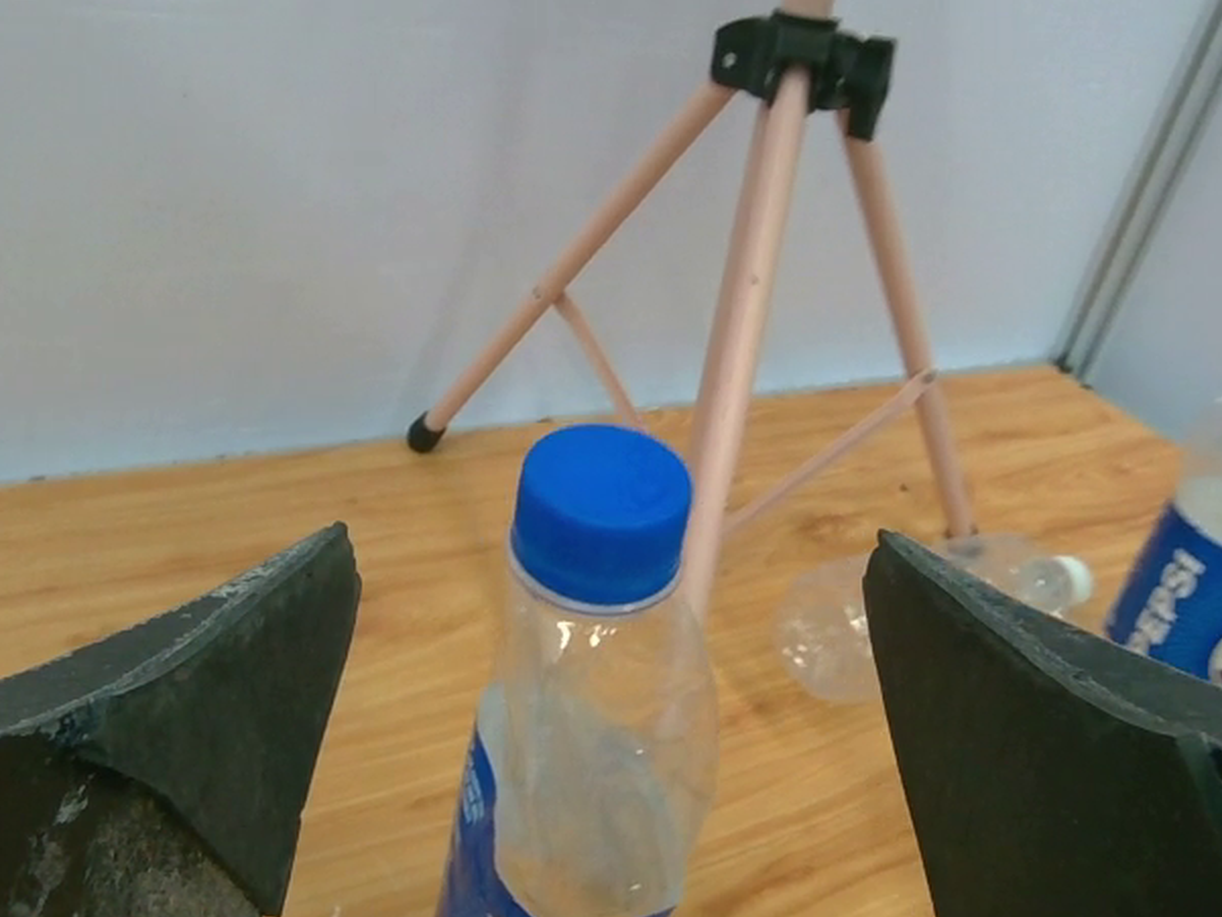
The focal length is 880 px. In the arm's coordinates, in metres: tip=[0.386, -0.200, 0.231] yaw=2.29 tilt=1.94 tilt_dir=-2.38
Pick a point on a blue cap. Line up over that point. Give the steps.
Blue cap: at (602, 491)
Going straight down, the gripper lands at: (613, 550)
Gap right in the image ≈ -0.003 m
Gap up in the image ≈ 0.004 m
Image right, in the arm's axes = (cos(yaw), sin(yaw)) = (cos(2.29), sin(2.29)) = (-0.659, 0.752)
Image up, in the arm's axes = (-sin(yaw), cos(yaw)) = (-0.752, -0.659)
Move = gap right * image right + gap up * image up = -0.003 * (-0.659, 0.752) + 0.004 * (-0.752, -0.659) = (-0.001, -0.005) m
Target = tip + move = (0.386, -0.200) + (-0.001, -0.005) = (0.385, -0.205) m
Length of the move = sqrt((-0.001)^2 + (-0.005)^2) = 0.005 m
Lined up before the move (within 0.02 m)? 0.005 < 0.02, so yes
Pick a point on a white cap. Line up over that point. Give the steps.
White cap: at (1070, 562)
Going straight down, the gripper lands at: (613, 550)
Gap right in the image ≈ 0.275 m
Gap up in the image ≈ 0.268 m
Image right, in the arm's axes = (cos(yaw), sin(yaw)) = (cos(2.29), sin(2.29)) = (-0.659, 0.752)
Image up, in the arm's axes = (-sin(yaw), cos(yaw)) = (-0.752, -0.659)
Move = gap right * image right + gap up * image up = 0.275 * (-0.659, 0.752) + 0.268 * (-0.752, -0.659) = (-0.383, 0.030) m
Target = tip + move = (0.386, -0.200) + (-0.383, 0.030) = (0.003, -0.170) m
Length of the move = sqrt((-0.383)^2 + 0.030^2) = 0.384 m
Lined up before the move (within 0.02 m)? 0.384 >= 0.02, so no
